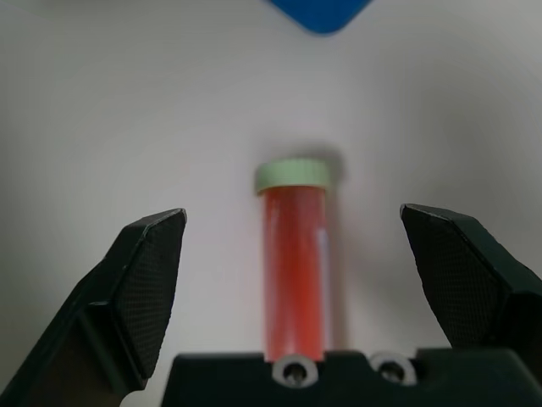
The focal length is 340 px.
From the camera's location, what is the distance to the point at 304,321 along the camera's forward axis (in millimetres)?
135

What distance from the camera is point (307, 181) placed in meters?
0.142

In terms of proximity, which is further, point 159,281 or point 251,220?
point 251,220

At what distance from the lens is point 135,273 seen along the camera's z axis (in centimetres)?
6.8

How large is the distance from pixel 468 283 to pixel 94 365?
0.247 ft

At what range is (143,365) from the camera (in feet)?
0.225

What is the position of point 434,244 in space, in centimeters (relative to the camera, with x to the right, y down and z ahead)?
(4.1, 1.0, 8.4)

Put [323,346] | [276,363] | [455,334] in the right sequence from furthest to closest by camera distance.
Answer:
[323,346] > [455,334] > [276,363]

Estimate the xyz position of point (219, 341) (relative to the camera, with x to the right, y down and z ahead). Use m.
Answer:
(-0.022, 0.060, 0.147)

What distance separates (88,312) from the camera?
0.193 feet

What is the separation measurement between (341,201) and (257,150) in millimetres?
48

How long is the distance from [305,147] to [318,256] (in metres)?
0.054

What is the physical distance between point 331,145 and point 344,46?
5.4 centimetres

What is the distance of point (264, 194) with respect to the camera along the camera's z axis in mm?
151

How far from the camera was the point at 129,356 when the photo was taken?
0.066 metres

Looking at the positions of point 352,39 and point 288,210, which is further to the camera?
point 352,39

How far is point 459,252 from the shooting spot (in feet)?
0.239

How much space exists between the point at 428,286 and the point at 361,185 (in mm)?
75

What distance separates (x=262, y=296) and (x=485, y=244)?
100 millimetres

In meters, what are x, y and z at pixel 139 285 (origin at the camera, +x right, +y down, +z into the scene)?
(-0.027, 0.017, 0.070)

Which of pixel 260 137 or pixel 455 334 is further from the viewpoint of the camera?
pixel 260 137

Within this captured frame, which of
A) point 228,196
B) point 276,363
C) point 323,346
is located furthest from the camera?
point 228,196

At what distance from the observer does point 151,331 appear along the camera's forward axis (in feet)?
0.242
